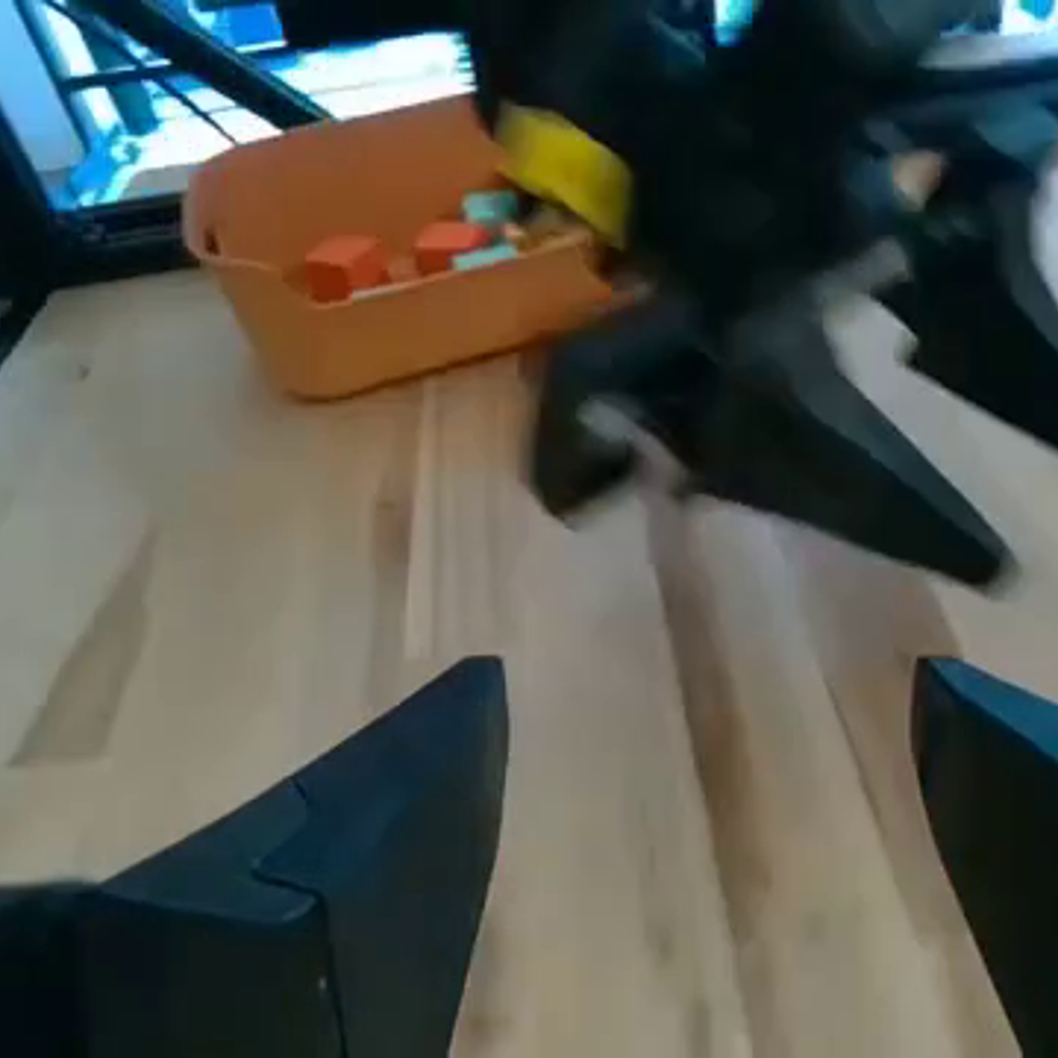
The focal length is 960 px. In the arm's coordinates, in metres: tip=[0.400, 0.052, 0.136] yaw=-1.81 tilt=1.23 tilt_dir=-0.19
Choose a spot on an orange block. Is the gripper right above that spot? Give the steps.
Orange block: at (348, 265)
Where the gripper would land: below the image
Error right in the image: about -0.163 m
Error up in the image: about 0.368 m
Image right, in the arm's axes = (cos(yaw), sin(yaw)) = (cos(-1.81), sin(-1.81)) = (-0.237, -0.972)
Image up, in the arm's axes = (-sin(yaw), cos(yaw)) = (0.972, -0.237)
Move = error right * image right + error up * image up = -0.163 * (-0.237, -0.972) + 0.368 * (0.972, -0.237) = (0.396, 0.071) m
New position = tip + move = (0.400, 0.052) + (0.396, 0.071) = (0.796, 0.123) m
Distance to move = sqrt(0.396^2 + 0.071^2) = 0.402 m
Lined up (within 0.02 m)? 0.402 >= 0.02, so no
